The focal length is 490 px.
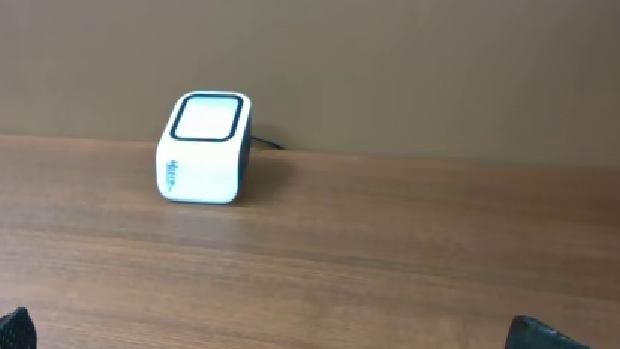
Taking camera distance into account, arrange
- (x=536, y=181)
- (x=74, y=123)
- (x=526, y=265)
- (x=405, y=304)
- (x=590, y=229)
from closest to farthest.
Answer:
(x=405, y=304) < (x=526, y=265) < (x=590, y=229) < (x=536, y=181) < (x=74, y=123)

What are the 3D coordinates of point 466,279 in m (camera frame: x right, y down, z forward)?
(0.128, 0.086, 0.414)

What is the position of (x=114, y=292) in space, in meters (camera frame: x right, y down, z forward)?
(-0.159, 0.096, 0.385)

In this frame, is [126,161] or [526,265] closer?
[526,265]

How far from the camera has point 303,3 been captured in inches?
21.98

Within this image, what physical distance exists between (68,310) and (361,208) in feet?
0.949

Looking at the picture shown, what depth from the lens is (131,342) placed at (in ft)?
1.111

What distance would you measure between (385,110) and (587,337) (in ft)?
1.085

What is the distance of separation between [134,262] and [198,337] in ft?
0.370

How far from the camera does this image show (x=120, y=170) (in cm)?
58.4

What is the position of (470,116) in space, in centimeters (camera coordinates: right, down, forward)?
(19.2, -7.0, 59.8)

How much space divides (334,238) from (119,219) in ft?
0.717

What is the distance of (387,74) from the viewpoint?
23.05 inches

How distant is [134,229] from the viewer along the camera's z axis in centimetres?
46.6

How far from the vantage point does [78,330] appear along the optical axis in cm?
34.7

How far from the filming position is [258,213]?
500 millimetres

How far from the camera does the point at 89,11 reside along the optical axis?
58.9cm

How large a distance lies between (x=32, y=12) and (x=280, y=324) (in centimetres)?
52.4

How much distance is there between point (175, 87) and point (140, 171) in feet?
0.402

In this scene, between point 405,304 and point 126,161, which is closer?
point 405,304

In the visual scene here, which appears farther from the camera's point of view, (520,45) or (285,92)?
(285,92)

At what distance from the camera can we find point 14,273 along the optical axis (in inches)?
15.85

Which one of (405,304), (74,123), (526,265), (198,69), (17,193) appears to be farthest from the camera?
(74,123)
